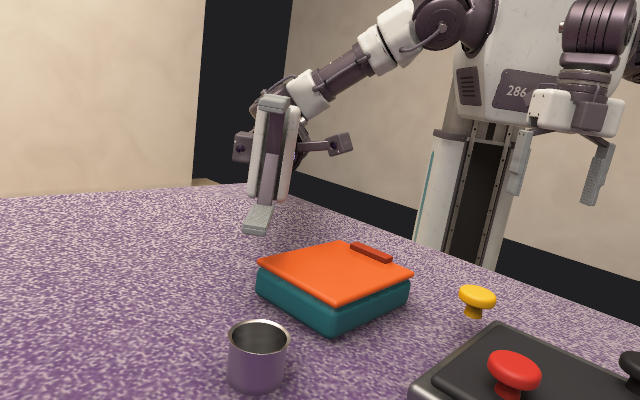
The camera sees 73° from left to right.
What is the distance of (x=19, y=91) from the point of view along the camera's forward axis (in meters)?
2.715

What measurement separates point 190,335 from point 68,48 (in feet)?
10.256

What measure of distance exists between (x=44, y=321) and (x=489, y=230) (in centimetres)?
91.8

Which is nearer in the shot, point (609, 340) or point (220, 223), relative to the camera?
point (609, 340)

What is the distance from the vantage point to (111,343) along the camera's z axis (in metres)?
0.350

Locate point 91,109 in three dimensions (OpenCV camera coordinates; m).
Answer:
(-1.621, -0.642, 3.050)

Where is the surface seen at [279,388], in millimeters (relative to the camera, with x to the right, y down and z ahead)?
(-31, 143, 327)

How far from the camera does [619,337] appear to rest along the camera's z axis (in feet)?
1.632

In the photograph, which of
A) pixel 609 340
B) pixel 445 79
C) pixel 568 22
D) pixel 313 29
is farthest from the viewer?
pixel 313 29

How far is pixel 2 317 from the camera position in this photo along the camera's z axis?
1.188 ft

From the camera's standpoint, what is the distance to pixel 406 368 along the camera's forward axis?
1.235 feet

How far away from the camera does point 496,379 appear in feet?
1.089

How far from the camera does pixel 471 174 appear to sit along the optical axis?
991 millimetres

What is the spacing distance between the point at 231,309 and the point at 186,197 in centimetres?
41.7

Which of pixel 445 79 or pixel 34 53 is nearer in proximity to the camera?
pixel 34 53

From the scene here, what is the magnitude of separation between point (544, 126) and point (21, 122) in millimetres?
3144

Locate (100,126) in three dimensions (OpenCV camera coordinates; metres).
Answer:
(-1.595, -0.534, 3.124)

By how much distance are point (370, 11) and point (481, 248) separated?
13.186ft

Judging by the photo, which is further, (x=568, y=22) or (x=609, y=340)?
(x=568, y=22)

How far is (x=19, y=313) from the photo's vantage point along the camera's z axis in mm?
371

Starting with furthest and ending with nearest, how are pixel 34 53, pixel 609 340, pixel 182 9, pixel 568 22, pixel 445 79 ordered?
pixel 445 79 > pixel 182 9 > pixel 34 53 > pixel 568 22 > pixel 609 340

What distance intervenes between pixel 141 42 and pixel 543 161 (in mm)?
3253

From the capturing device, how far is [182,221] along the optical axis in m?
0.665
